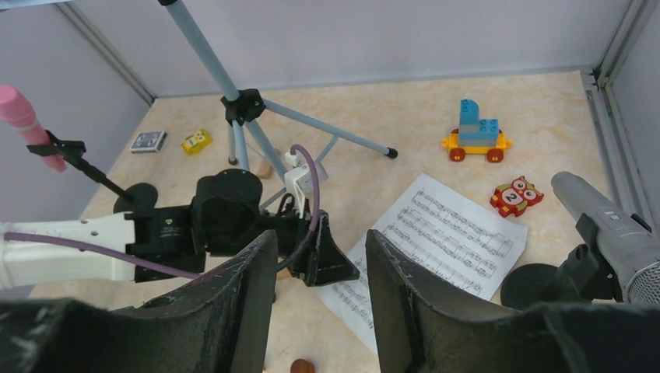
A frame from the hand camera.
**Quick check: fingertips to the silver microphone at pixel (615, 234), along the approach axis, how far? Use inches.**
approx. 2.3 inches

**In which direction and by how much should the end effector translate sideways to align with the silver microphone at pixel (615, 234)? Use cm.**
22.6 centimeters right

